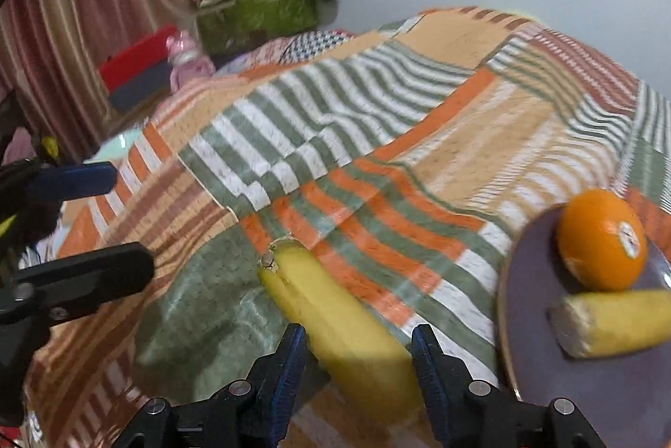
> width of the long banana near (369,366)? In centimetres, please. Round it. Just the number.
3
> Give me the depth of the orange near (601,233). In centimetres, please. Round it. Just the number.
12
